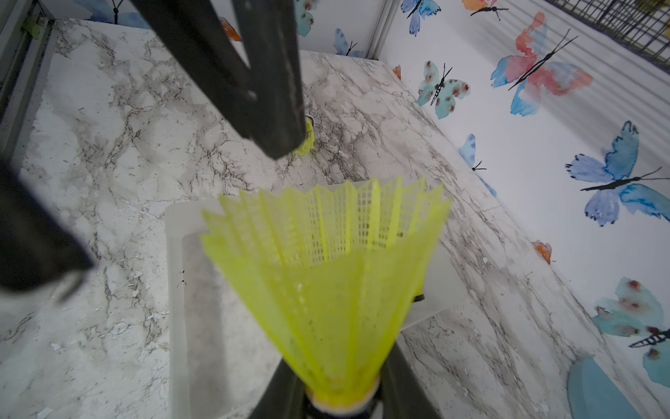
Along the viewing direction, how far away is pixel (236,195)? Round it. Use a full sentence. The distance between the camera and pixel (236,195) comes out to 31 centimeters.
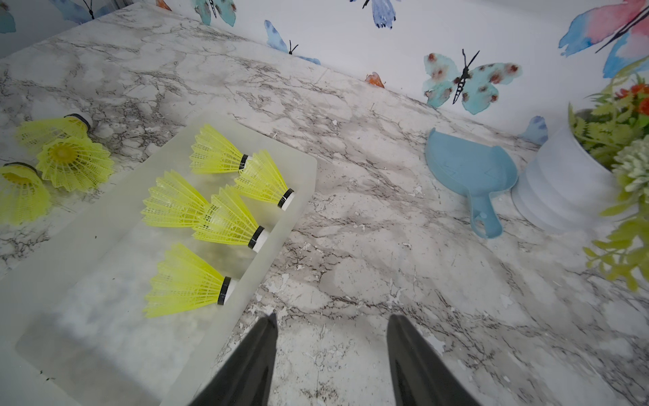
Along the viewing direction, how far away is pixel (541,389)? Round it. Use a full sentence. The distance between the camera and pixel (541,389) comes out to 23 centimeters.
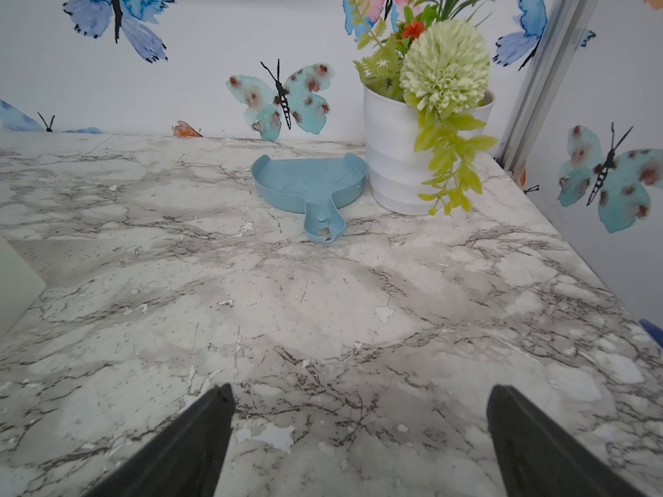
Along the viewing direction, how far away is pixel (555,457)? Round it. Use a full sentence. The distance between the camera and pixel (555,457) comes out to 6 centimeters.
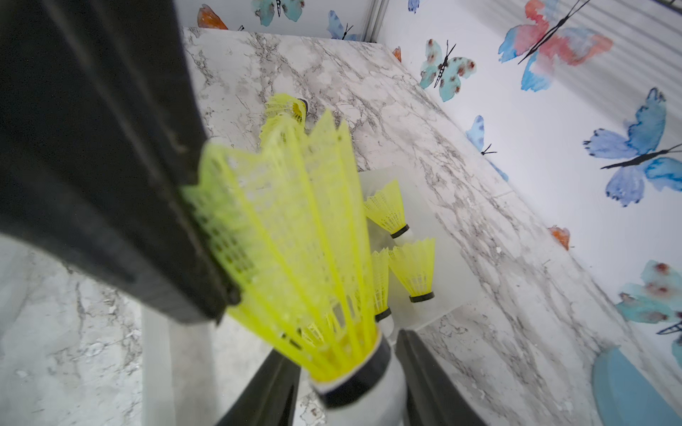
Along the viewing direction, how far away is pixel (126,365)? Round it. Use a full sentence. The distance between the camera and pixel (126,365) comes out to 19 centimeters.
